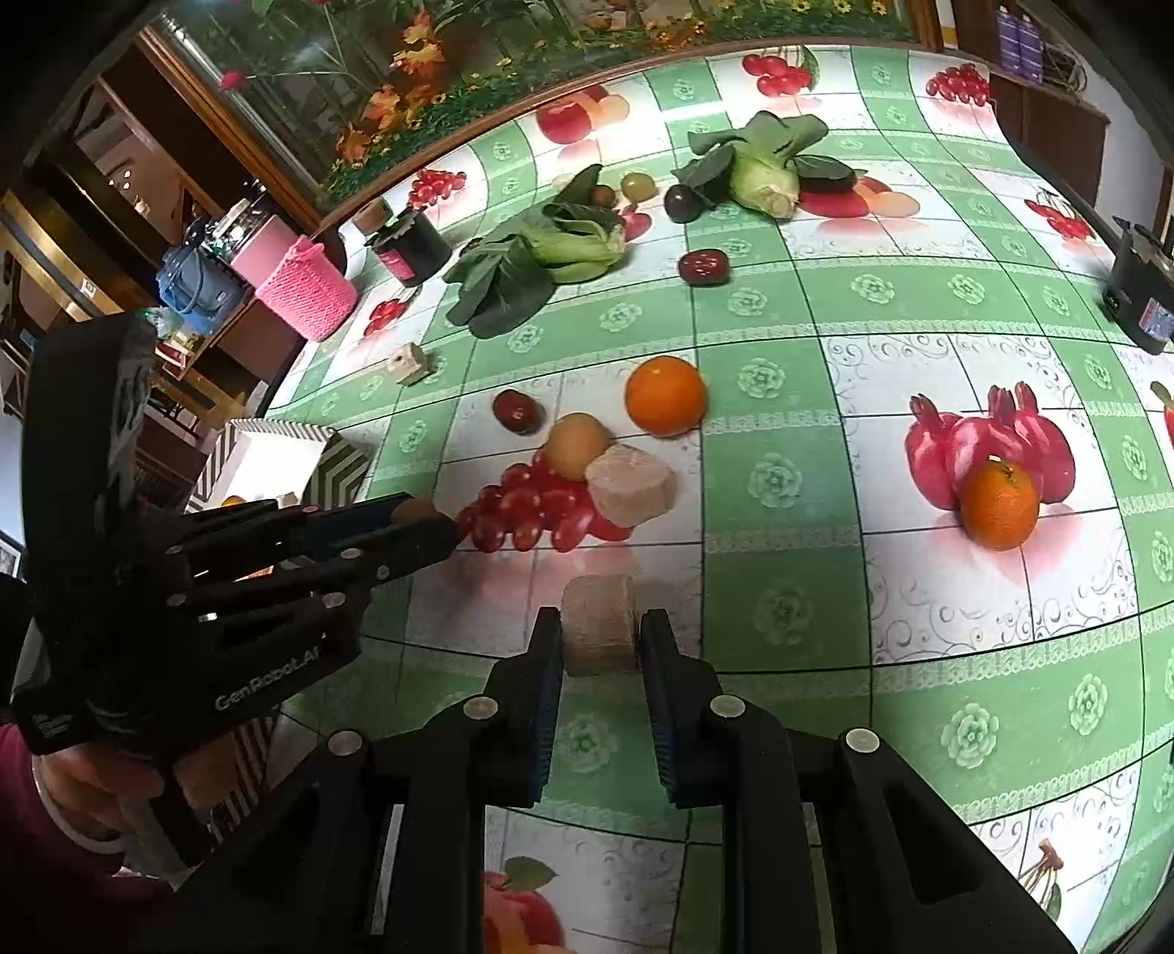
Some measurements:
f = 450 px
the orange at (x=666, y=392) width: 3.2 cm
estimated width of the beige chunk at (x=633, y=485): 3.0 cm
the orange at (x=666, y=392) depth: 16.4 cm
